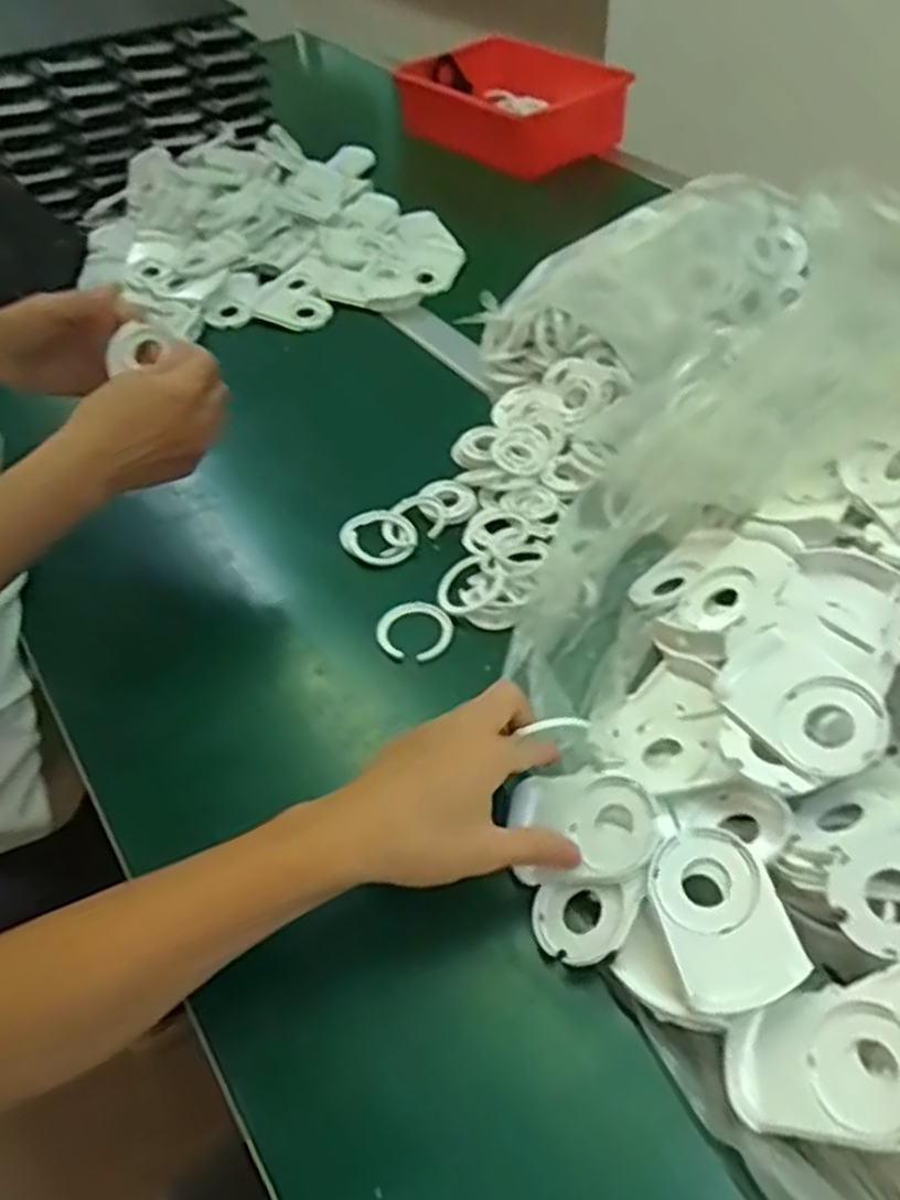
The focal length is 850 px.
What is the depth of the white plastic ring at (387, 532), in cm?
66.2
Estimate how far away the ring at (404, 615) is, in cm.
59.6
